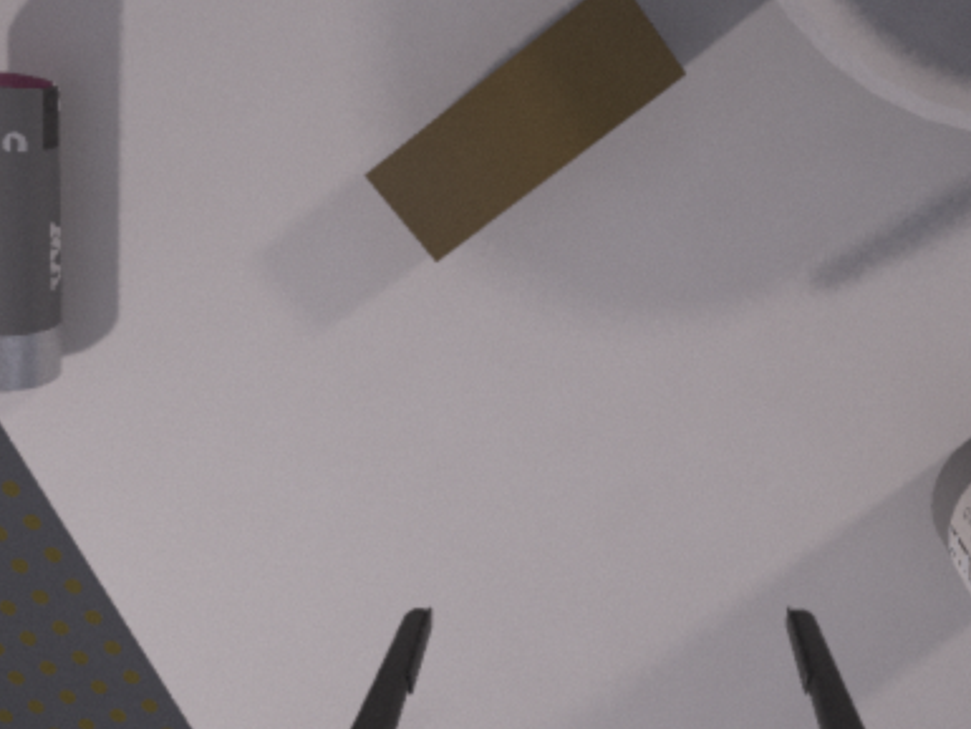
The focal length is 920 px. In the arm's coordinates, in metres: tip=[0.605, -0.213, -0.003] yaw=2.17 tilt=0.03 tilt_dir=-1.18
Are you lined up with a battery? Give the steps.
Battery: at (3, 228)
Spot straight below the gripper: (618, 471)
Offset right in the picture ≈ -0.133 m
Offset up in the picture ≈ 0.067 m
Picture right, in the arm's axes = (cos(yaw), sin(yaw)) = (cos(2.17), sin(2.17)) = (-0.564, 0.826)
Picture up, in the arm's axes = (-sin(yaw), cos(yaw)) = (-0.826, -0.564)
Move = offset right · picture right + offset up · picture up = -0.133 · (-0.564, 0.826) + 0.067 · (-0.826, -0.564) = (0.020, -0.148) m
New position = tip + move = (0.605, -0.213) + (0.020, -0.148) = (0.625, -0.361) m
Distance to move = √(0.020² + (-0.148)²) = 0.149 m
Lined up (within 0.02 m)? 0.149 ≥ 0.02, so no
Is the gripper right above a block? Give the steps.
Block: at (528, 119)
Spot straight below the gripper: (618, 471)
Offset right in the picture ≈ -0.019 m
Offset up in the picture ≈ 0.091 m
Picture right, in the arm's axes = (cos(yaw), sin(yaw)) = (cos(2.17), sin(2.17)) = (-0.564, 0.826)
Picture up, in the arm's axes = (-sin(yaw), cos(yaw)) = (-0.826, -0.564)
Move = offset right · picture right + offset up · picture up = -0.019 · (-0.564, 0.826) + 0.091 · (-0.826, -0.564) = (-0.064, -0.067) m
New position = tip + move = (0.605, -0.213) + (-0.064, -0.067) = (0.541, -0.280) m
Distance to move = √((-0.064)² + (-0.067)²) = 0.093 m
Lined up (within 0.02 m)? 0.093 ≥ 0.02, so no
